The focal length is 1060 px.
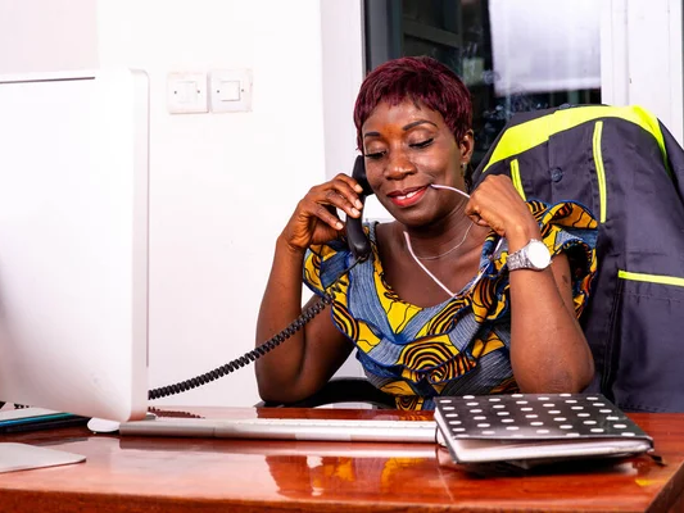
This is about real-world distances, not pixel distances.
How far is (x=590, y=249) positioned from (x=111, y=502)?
1029 millimetres

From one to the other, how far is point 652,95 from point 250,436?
1.71 metres

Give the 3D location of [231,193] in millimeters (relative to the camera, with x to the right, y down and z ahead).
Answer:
(-285, -164, 2743)

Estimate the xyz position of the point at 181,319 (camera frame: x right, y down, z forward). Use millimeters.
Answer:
(-425, 168, 2822)

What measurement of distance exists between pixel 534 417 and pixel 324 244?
0.95 m

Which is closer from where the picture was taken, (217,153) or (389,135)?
(389,135)

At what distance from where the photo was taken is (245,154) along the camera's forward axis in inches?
107

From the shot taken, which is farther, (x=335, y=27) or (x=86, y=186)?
(x=335, y=27)

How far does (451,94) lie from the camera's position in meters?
1.92

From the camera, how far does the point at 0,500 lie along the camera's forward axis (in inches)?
43.4

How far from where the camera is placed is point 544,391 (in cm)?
161

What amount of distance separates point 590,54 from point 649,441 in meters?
1.85

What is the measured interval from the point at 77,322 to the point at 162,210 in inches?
67.0

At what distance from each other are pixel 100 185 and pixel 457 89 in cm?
99

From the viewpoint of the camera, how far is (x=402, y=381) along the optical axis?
6.14ft

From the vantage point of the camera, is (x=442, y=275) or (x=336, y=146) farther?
(x=336, y=146)

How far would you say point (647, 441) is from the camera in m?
1.05

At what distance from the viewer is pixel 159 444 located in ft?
4.41

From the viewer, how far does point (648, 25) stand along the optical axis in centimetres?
266

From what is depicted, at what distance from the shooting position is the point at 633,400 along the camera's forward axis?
6.00ft

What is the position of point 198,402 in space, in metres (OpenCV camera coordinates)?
(-0.38, 0.39, 2.84)

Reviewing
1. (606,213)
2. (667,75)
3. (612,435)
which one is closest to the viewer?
(612,435)

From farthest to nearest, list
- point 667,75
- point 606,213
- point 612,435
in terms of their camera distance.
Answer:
point 667,75 → point 606,213 → point 612,435
